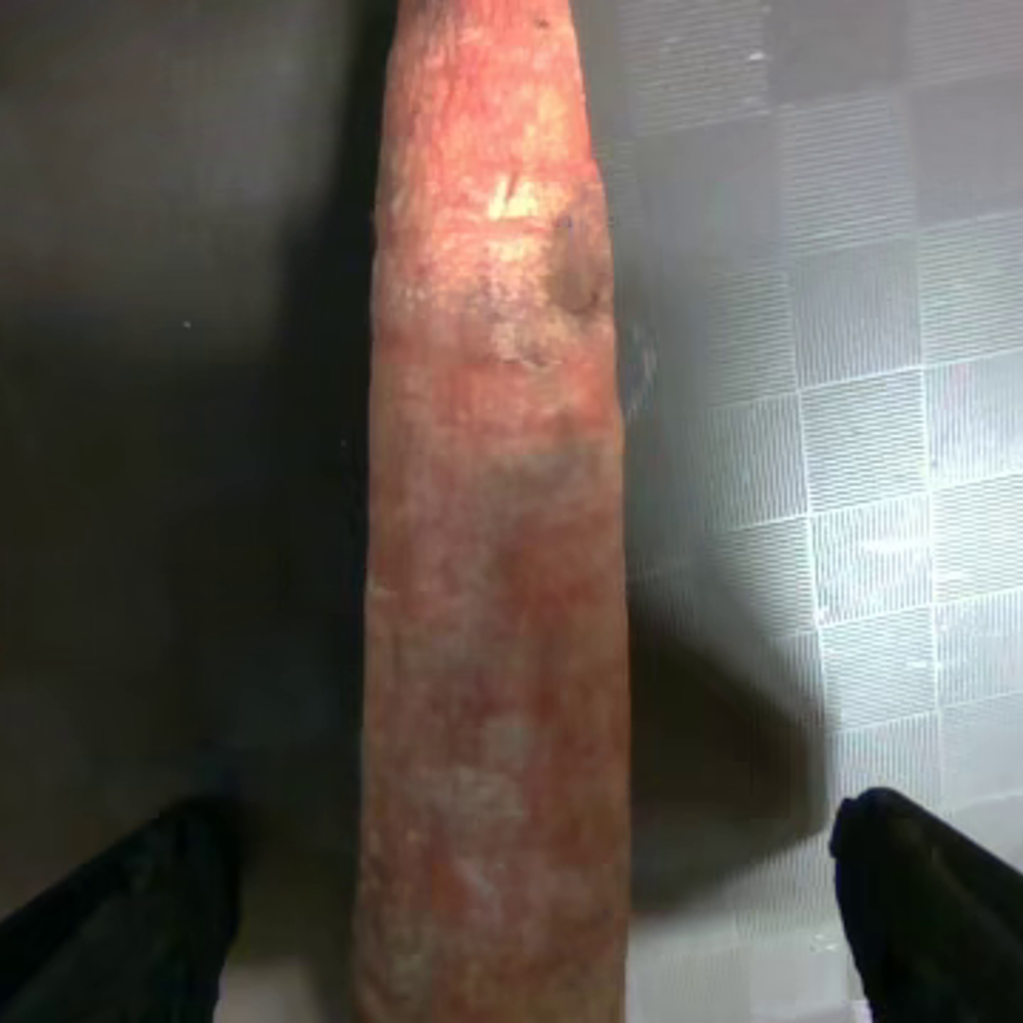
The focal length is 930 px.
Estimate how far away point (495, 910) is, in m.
0.07
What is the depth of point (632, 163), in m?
0.08
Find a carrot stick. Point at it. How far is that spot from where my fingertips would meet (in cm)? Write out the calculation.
Where the fingertips would meet: pixel (520, 839), depth ≈ 9.5 cm
Carrot stick: pixel (495, 825), depth ≈ 7.3 cm
Forward = object depth - fingertip depth = 7.3 - 9.5 = -2.2 cm
Right of the fingertips ≈ -0.2 cm
Down from the fingertips ≈ -0.9 cm
Total distance = √(forward² + right² + down²) = √((-2.2)² + (-0.2)² + (-0.9)²) = 2.4 cm
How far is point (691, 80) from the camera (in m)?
0.08
